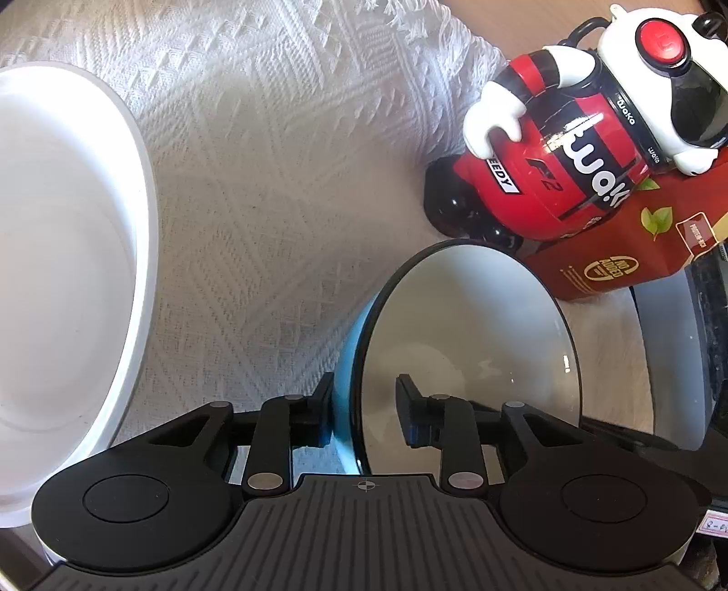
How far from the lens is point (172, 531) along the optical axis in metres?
0.041

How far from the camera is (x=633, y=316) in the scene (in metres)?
0.330

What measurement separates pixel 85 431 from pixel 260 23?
21.2cm

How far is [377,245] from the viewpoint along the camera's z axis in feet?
0.642

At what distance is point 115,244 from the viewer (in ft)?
0.408

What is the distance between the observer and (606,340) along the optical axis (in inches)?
12.31

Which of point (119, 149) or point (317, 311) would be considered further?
point (317, 311)

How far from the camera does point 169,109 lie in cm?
12.0

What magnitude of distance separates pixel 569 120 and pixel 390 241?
0.124m

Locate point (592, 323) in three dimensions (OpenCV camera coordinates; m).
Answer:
(0.242, 0.025, 0.305)

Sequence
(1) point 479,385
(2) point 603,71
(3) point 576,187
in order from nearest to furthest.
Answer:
(2) point 603,71 < (3) point 576,187 < (1) point 479,385

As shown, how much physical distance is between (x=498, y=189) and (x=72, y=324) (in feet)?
0.755

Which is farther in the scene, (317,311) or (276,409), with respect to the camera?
(317,311)

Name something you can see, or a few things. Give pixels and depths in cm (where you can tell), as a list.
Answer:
- larger white bowl [64, 272]
- red carton [637, 254]: 19.0 cm
- blue bowl [464, 345]: 18.6 cm
- white textured cloth [273, 182]: 16.1 cm

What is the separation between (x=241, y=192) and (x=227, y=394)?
9.6 cm

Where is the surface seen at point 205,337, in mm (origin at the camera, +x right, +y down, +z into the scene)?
(-71, 16, 141)

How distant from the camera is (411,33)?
0.171 metres

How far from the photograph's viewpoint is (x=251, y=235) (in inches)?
6.22
